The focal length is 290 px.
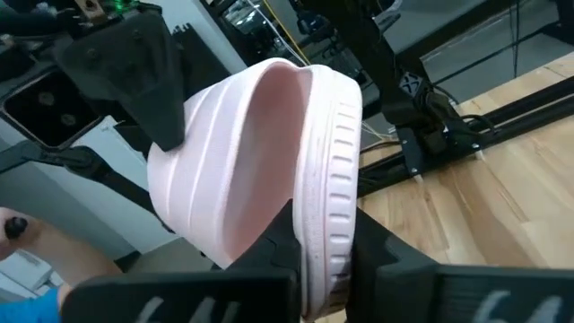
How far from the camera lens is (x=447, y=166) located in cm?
52.5

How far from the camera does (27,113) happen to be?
15.0 centimetres

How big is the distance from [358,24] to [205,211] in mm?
385

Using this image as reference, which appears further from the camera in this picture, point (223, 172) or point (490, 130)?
point (490, 130)

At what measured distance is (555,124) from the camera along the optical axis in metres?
0.459

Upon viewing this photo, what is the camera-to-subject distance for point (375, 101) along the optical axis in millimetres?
814

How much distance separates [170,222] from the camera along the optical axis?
0.433ft

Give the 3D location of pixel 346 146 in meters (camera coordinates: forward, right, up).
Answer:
(0.085, 0.016, 0.005)

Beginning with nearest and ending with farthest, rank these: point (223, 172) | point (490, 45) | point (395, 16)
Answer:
1. point (223, 172)
2. point (395, 16)
3. point (490, 45)

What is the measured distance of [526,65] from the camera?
2.121 metres

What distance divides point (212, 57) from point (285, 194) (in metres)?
3.482

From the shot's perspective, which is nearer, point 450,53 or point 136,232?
point 450,53

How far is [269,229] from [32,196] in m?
4.424

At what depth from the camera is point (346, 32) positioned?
421 mm

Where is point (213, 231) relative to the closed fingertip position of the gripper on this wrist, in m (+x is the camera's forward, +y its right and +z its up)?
(0.002, -0.041, -0.008)

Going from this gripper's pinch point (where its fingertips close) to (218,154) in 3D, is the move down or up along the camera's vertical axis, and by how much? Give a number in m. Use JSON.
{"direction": "up", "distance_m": 0.022}

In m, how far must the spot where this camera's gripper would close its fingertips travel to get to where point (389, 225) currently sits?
0.429

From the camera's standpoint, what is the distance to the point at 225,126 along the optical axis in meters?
0.114

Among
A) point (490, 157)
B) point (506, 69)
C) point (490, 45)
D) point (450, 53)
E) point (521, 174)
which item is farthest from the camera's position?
point (450, 53)

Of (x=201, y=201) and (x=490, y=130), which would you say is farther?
(x=490, y=130)

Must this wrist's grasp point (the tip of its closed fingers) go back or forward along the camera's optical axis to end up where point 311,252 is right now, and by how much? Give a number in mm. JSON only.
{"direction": "back", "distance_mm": 34}

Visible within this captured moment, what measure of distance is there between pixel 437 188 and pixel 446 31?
45.7 cm

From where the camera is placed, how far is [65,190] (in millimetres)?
3503

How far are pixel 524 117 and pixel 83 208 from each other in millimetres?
4364

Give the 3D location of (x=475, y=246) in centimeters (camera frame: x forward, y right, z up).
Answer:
(38.3, 24.4, -11.1)

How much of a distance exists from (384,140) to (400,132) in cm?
6.3

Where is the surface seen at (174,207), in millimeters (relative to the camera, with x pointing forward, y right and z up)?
(127, -52, -20)
